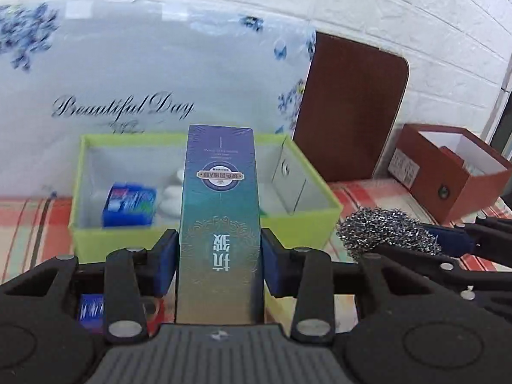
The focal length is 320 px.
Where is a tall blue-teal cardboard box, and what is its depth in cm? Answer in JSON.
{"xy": [219, 271], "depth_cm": 12.7}
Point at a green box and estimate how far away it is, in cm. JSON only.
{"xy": [290, 170], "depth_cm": 43.6}
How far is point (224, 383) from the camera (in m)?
0.045
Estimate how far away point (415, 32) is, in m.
0.448
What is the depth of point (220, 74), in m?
0.380
